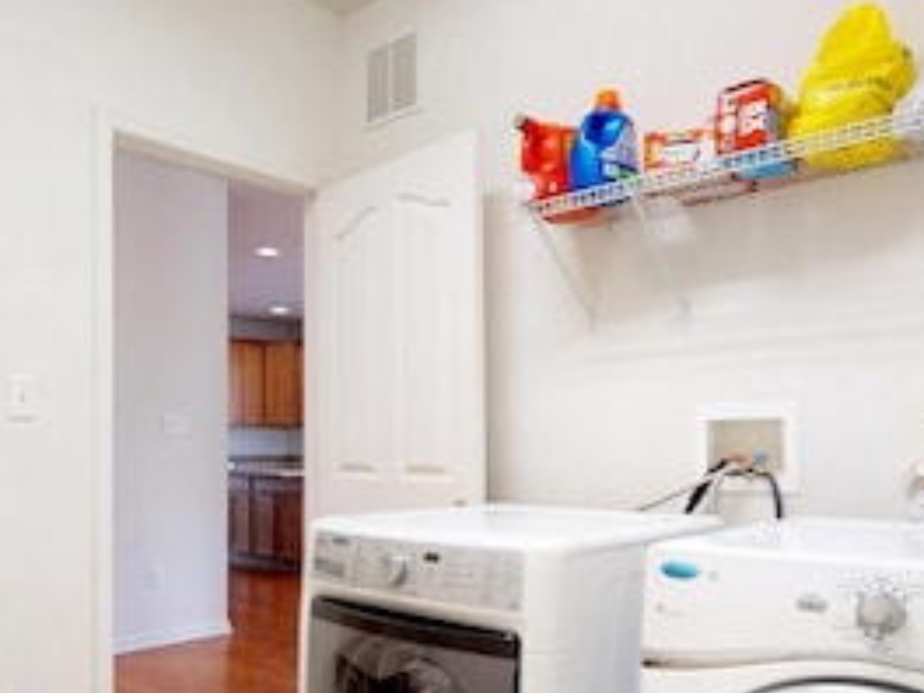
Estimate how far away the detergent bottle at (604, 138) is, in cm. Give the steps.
Opposite edges: (604, 87), (604, 186)
True span: about 23.7 cm
Span in pixels = 186 - 87 = 99 px
Focal length: about 840 px
Depth = focal length * true span / span in pixels = 840 * 23.7 / 99 = 201.1 cm
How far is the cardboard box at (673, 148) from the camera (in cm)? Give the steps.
Opposite edges: (639, 150), (716, 147)
True span: about 17.2 cm
Span in pixels = sqrt((716 - 639)^2 + (150 - 147)^2) = 77 px
Depth = focal length * true span / span in pixels = 840 * 17.2 / 77 = 187.6 cm
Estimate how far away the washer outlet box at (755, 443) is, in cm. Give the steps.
Opposite edges: (698, 441), (799, 441)
True span: about 23.3 cm
Span in pixels = 799 - 698 = 101 px
Depth = focal length * true span / span in pixels = 840 * 23.3 / 101 = 193.8 cm
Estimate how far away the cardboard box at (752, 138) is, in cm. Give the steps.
Opposite edges: (752, 78), (752, 185)
True span: about 22.2 cm
Span in pixels = 185 - 78 = 107 px
Depth = focal length * true span / span in pixels = 840 * 22.2 / 107 = 174.3 cm
